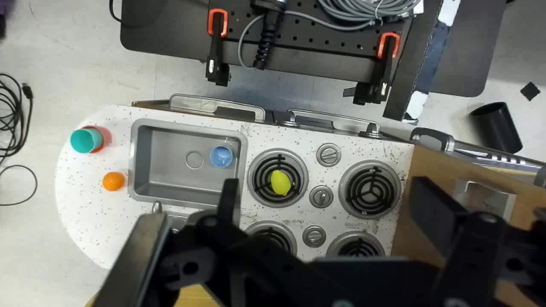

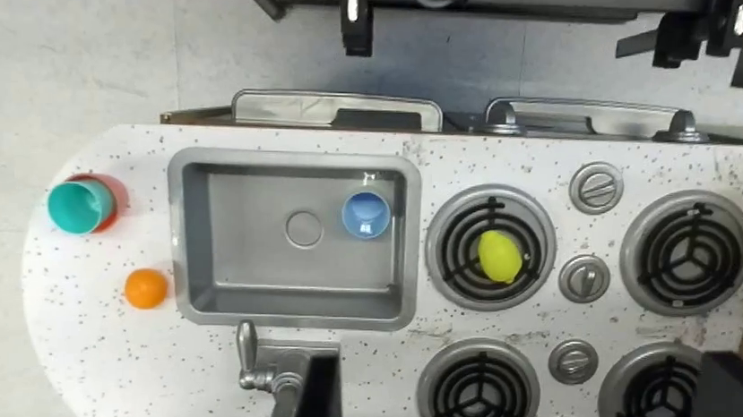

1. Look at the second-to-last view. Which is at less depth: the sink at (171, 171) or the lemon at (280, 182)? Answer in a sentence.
The lemon is closer.
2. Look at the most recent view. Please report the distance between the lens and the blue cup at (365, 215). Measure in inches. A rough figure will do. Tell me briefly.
About 26 inches from the camera.
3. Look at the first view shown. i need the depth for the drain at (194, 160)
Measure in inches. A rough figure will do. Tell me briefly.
Somewhere near 29 inches.
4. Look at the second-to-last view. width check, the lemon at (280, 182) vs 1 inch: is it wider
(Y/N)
Y.
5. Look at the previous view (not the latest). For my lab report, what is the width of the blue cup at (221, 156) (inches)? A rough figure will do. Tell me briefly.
Something like 2 inches.
